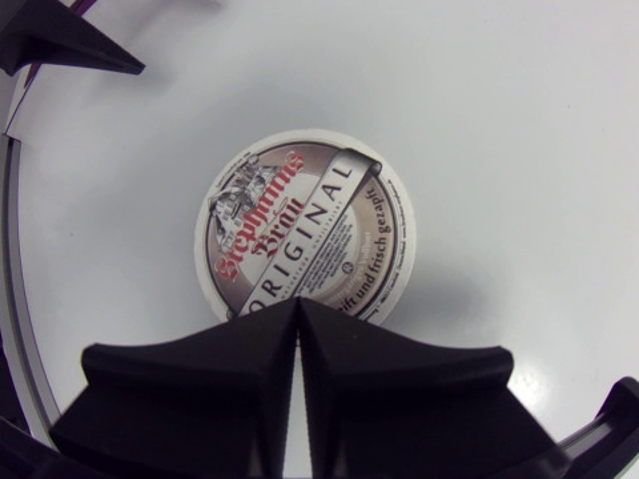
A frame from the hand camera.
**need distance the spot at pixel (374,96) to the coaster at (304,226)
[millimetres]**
Around 70 millimetres, point to point.

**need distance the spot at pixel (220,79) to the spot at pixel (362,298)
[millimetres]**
Around 146 millimetres, point to point.

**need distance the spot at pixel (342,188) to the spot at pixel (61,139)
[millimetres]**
Around 287 millimetres, point to point.

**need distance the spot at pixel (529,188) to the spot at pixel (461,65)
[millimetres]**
Around 69 millimetres, point to point.

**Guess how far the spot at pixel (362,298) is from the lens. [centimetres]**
That's 11.8 centimetres.

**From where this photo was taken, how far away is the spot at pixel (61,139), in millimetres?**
207 millimetres or so.

